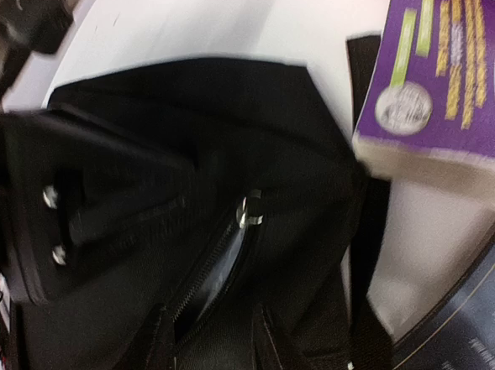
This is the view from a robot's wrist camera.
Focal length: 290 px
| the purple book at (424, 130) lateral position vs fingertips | Right 2.9 in. |
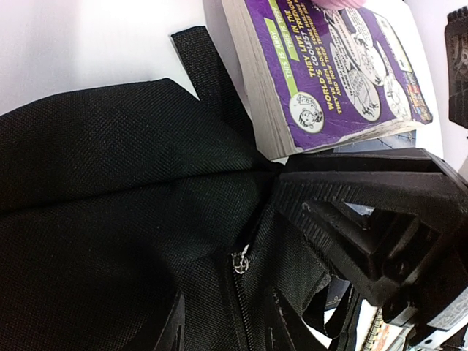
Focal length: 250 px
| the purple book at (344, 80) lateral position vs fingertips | Right 2.9 in. |
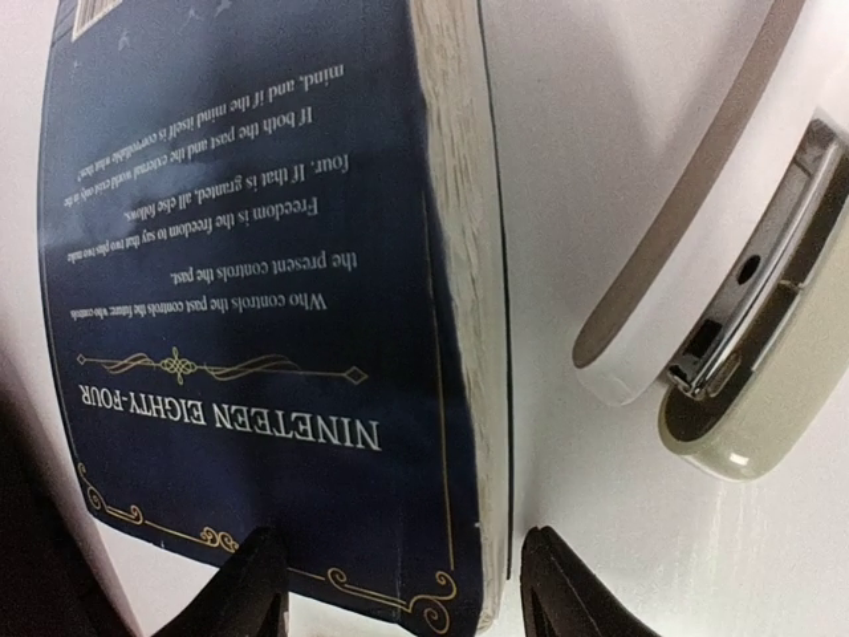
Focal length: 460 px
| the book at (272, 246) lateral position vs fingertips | Left 1.1 in. |
